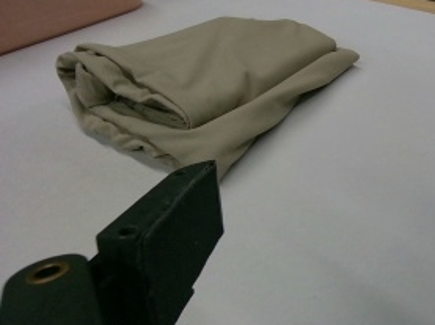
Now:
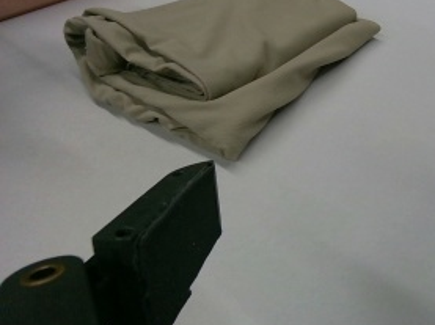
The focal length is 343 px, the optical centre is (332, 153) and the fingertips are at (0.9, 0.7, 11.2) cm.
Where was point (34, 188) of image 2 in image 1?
[20, 216]
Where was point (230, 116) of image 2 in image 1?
[211, 144]
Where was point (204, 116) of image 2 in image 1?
[186, 144]
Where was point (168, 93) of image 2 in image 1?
[153, 122]
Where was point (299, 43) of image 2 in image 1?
[279, 72]
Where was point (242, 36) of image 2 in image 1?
[225, 68]
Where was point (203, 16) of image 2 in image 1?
[188, 49]
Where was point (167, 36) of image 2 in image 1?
[153, 69]
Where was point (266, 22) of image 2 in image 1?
[248, 54]
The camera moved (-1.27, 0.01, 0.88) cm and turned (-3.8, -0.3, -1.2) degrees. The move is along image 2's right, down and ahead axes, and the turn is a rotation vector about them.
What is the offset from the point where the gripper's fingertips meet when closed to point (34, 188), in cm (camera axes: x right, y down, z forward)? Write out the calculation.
Match in image 1: (20, 216)
Lens distortion: small, but there's too little parallax to triangulate reliably
Depth by eye ~ 18.3 cm
Right of the camera ~ -16.1 cm
Down from the camera ~ 1.9 cm
From the fingertips = (right, down, depth) - fingertips = (-16.1, 1.9, 18.3) - (0.9, 0.7, 11.2) = (-17.0, 1.2, 7.1) cm
If I closed now, would that point be between the fingertips? no
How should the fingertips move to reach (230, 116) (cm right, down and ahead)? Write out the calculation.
Match in image 1: (211, 144)
Lens distortion: small
With the camera's turn undone = (211, 144) rotated by (3.8, 0.3, 1.2) degrees = (213, 119)
Parallax in x = 213 - 230 = -17 px
Pixels from centre = 213 - 332 = -119 px
Depth = (focal length * move right - pixels from centre * move ahead) / parallax = (343 * (-1.27) - (-119) * 0.88) / (-17) = (-435.61 - (-104.72)) / (-17) = -330.89 / (-17) = 19.5 cm
Right of the camera = (x - centre x) * depth / focal length = (230 - 332) * 19.5 / 343 = -5.8 cm
Down from the camera = (y - centre y) * depth / focal length = (116 - 153) * 19.5 / 343 = -2.1 cm
From the fingertips = (right, down, depth) - fingertips = (-5.8, -2.1, 19.5) - (0.9, 0.7, 11.2) = (-6.7, -2.8, 8.3) cm
If I closed now, would that point be between the fingertips? no
